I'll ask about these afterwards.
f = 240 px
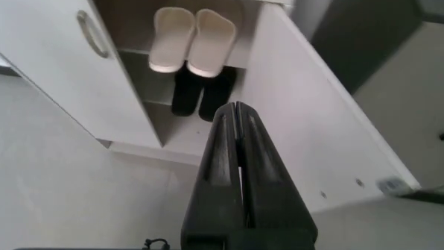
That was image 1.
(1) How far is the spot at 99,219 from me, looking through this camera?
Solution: 39.6 inches
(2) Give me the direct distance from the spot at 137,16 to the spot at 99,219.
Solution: 32.6 inches
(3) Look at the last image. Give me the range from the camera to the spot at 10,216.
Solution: 39.4 inches
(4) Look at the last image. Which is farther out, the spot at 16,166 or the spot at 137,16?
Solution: The spot at 16,166
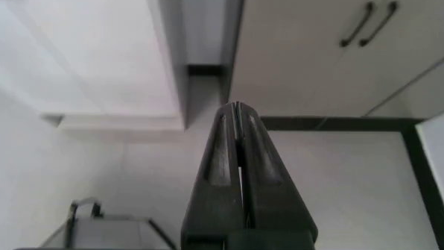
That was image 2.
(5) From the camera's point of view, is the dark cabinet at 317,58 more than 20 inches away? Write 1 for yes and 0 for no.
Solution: 1
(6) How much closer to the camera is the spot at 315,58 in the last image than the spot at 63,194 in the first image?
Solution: 14.3 inches
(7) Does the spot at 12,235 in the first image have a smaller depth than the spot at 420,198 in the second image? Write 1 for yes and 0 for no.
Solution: 1
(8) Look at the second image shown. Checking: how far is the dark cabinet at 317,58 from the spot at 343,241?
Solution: 32.3 inches
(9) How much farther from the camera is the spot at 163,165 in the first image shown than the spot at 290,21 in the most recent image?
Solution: 20.8 inches
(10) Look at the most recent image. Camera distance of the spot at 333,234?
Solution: 41.4 inches
